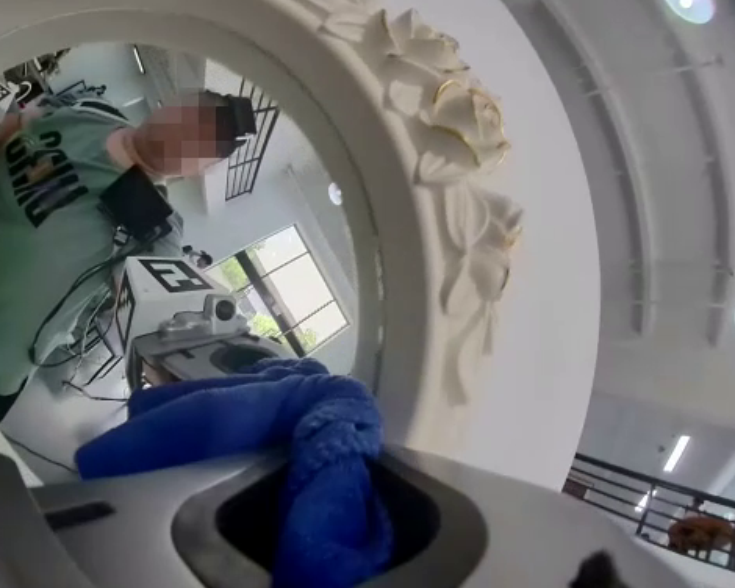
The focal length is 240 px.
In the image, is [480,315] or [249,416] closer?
[249,416]

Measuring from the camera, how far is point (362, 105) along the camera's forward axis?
98 mm

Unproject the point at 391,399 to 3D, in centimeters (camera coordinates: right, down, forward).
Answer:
(1.2, 4.8, 10.3)

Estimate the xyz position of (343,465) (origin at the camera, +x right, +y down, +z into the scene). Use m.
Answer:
(-0.007, 0.060, 0.071)

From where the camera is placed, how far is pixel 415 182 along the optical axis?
99 mm

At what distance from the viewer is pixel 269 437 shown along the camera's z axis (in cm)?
8.3

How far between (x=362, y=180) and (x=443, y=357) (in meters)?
0.095

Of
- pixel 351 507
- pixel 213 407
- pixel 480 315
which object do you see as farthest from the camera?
pixel 480 315

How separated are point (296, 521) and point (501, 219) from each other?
15.2 centimetres

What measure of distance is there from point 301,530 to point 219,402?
0.063m

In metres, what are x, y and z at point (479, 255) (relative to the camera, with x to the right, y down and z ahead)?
(0.052, -0.018, 0.108)

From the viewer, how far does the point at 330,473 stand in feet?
0.224

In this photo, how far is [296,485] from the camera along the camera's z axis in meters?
0.066

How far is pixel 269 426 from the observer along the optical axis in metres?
0.084

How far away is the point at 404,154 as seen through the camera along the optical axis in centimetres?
9.9

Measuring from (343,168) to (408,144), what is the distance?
0.041 metres

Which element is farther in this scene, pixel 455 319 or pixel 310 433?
pixel 455 319

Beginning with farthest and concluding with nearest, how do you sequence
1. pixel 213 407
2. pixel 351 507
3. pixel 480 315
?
1. pixel 480 315
2. pixel 213 407
3. pixel 351 507

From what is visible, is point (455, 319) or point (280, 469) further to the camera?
point (455, 319)

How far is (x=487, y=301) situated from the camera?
112 mm

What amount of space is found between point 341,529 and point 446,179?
0.142 m

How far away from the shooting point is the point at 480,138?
0.333ft
